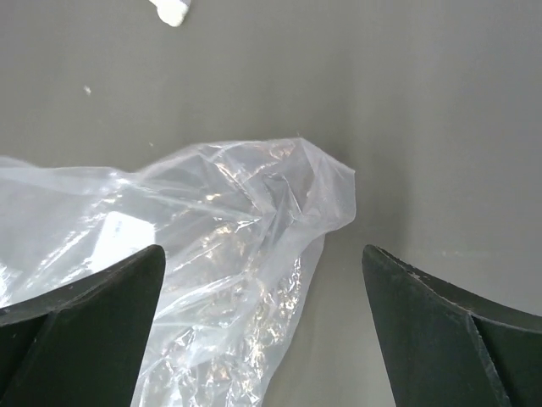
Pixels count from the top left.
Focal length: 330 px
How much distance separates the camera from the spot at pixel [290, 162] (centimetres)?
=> Approximately 22.0 centimetres.
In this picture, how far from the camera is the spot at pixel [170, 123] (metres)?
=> Approximately 0.248 metres.
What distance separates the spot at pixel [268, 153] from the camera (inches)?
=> Approximately 8.8 inches.
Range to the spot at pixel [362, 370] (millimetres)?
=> Approximately 212 millimetres.
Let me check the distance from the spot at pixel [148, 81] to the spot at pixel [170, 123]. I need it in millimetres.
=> Approximately 38 millimetres.
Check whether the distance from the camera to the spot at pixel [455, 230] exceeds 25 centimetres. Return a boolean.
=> False
